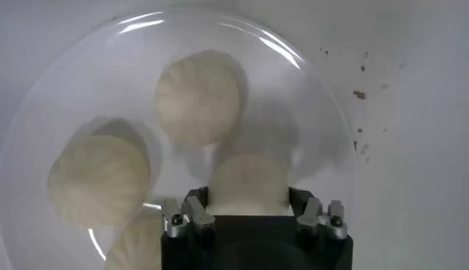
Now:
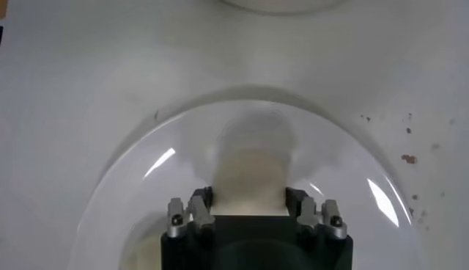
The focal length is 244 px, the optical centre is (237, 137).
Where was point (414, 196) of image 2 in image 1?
[359, 130]
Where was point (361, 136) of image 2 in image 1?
[318, 68]
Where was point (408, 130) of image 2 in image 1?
[362, 68]
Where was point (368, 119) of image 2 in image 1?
[327, 52]
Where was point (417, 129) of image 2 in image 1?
[371, 69]
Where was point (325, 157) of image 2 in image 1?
[280, 80]
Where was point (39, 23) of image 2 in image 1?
out of view
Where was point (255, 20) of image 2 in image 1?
out of view
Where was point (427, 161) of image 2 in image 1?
[376, 99]
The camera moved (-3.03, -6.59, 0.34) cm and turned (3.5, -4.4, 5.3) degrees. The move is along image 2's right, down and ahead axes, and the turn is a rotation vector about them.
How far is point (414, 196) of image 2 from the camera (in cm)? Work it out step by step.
Match in image 1: (359, 130)
Lens distortion: small
Without the rotation = (359, 130) rotated by (-3.5, 4.4, -5.3) degrees = (383, 132)
Disparity in y = 132 - 196 = -64 px
Pixels from centre = 132 - 137 = -5 px
Depth = (focal length * move down - pixels from centre * move ahead) / disparity = (244 * (-6.59) - (-5) * 0.34) / (-64) = (-1607.96 - (-1.7)) / (-64) = -1606.26 / (-64) = 25.1 cm
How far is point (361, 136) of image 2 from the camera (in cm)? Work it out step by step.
Match in image 1: (318, 68)
Lens distortion: small
Without the rotation = (318, 68) rotated by (-3.5, 4.4, -5.3) degrees = (332, 74)
Disparity in y = 74 - 136 = -62 px
Pixels from centre = 74 - 137 = -63 px
Depth = (focal length * move down - pixels from centre * move ahead) / disparity = (244 * (-6.59) - (-63) * 0.34) / (-62) = (-1607.96 - (-21.42)) / (-62) = -1586.54 / (-62) = 25.6 cm
